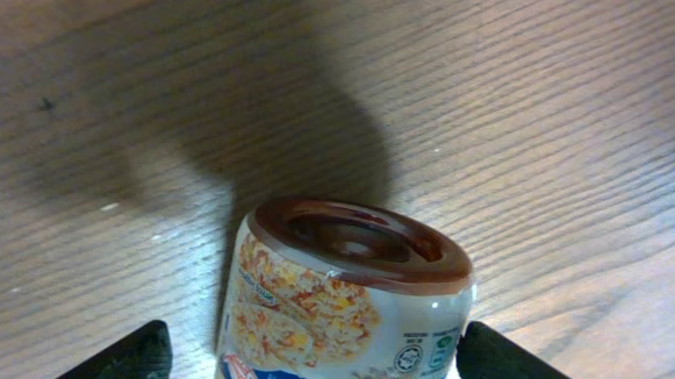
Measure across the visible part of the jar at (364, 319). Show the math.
True size ≈ 5.9 cm
Endpoints: (224, 303), (462, 331)
Apparent size = √((462 − 224)² + (331 − 303)²) = 240 px
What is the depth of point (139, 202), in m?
0.13
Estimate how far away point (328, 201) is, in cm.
12.4
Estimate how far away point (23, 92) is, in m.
0.11
